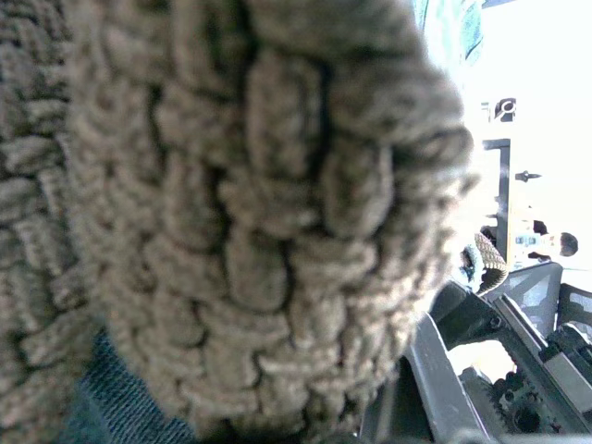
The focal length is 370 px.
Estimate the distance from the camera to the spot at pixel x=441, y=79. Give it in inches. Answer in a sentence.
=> Its depth is about 1.8 in.
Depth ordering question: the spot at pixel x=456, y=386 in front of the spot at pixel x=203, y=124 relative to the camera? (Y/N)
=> N
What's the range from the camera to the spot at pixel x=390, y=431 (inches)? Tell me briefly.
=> 2.4 in.
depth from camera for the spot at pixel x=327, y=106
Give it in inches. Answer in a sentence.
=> That's 1.7 in.
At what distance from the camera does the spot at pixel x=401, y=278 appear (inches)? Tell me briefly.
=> Roughly 2.1 in from the viewpoint.
